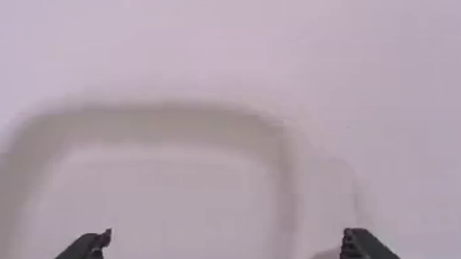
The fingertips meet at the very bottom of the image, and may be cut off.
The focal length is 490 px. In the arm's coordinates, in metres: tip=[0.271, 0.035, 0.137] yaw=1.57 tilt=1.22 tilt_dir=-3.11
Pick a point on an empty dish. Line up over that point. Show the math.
Empty dish: pixel (141, 206)
Spot straight below the gripper: below the image
Gap right in the image: about -0.071 m
Gap up in the image: about 0.113 m
Image right, in the arm's axes = (cos(yaw), sin(yaw)) = (cos(1.57), sin(1.57)) = (0.001, 1.000)
Image up, in the arm's axes = (-sin(yaw), cos(yaw)) = (-1.000, 0.001)
Move = gap right * image right + gap up * image up = -0.071 * (0.001, 1.000) + 0.113 * (-1.000, 0.001) = (-0.113, -0.071) m
New position = tip + move = (0.271, 0.035) + (-0.113, -0.071) = (0.158, -0.036) m
Length of the move = sqrt((-0.113)^2 + (-0.071)^2) = 0.133 m
Lined up before moving (within 0.02 m)? 0.133 >= 0.02, so no
